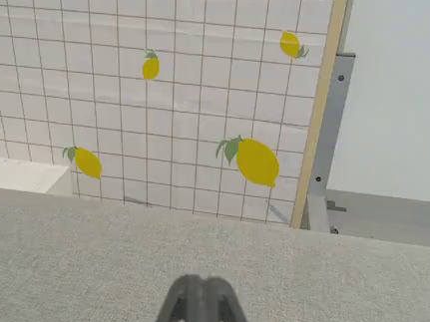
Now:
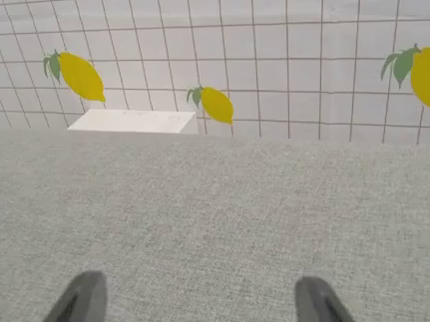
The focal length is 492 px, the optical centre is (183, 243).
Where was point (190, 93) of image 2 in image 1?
[65, 150]
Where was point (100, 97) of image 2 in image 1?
out of view
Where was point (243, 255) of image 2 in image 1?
[89, 276]
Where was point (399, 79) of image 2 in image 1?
[229, 158]
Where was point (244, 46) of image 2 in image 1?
[112, 119]
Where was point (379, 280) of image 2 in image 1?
[158, 290]
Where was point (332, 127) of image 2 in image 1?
[179, 189]
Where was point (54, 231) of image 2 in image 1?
out of view
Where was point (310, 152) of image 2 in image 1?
[138, 217]
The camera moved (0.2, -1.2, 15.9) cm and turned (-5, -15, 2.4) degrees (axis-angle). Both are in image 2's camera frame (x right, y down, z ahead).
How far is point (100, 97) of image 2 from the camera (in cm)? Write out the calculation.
In image 1: out of view, so can't triangulate
Estimated depth ~ 91.4 cm
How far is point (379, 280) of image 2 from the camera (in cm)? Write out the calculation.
In image 1: (158, 290)
Lens distortion: small
With the camera's turn undone = (158, 290) rotated by (5, 15, -2.4) degrees = (289, 246)
Shift in x = 289 - 379 = -90 px
Pixels from centre = 289 - 183 = 106 px
Depth = (focal length * move right - pixels from centre * move ahead) / shift = (492 * 0.2 - 106 * 15.9) / (-90) = (98.4 - 1685.4) / (-90) = -1587 / (-90) = 17.6 cm
